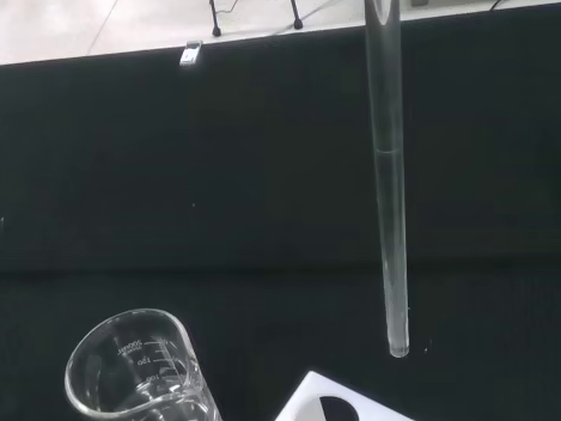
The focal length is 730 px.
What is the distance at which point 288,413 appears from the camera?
0.361 metres

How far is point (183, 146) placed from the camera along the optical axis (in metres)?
0.689

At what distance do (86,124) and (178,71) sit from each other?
11.9 centimetres

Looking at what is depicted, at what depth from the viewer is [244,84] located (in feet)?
2.462

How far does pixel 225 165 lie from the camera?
657 mm

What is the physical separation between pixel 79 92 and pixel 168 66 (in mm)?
101

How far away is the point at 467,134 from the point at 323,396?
33.5cm

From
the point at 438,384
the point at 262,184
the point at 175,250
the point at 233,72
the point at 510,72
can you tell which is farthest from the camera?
the point at 233,72

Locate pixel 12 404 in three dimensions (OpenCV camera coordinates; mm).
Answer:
(-184, 133, 507)

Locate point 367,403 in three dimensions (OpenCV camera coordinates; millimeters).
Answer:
(42, 93, 357)

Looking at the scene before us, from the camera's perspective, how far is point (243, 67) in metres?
0.774

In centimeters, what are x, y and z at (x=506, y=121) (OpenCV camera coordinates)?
(19.3, -7.7, 62.9)

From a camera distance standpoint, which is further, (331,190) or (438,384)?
(331,190)

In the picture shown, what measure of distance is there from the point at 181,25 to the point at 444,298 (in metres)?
2.127

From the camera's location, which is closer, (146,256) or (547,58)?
(146,256)

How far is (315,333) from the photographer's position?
504 millimetres

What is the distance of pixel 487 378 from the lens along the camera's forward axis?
457mm

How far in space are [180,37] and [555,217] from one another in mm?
2025

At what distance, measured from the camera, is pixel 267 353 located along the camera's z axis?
49.9 centimetres

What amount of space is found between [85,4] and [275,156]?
7.583ft

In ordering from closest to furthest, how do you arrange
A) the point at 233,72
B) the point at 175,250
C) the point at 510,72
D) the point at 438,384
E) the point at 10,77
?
the point at 438,384, the point at 175,250, the point at 510,72, the point at 233,72, the point at 10,77

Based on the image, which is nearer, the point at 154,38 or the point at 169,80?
the point at 169,80

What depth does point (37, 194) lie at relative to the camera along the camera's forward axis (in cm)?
67.7
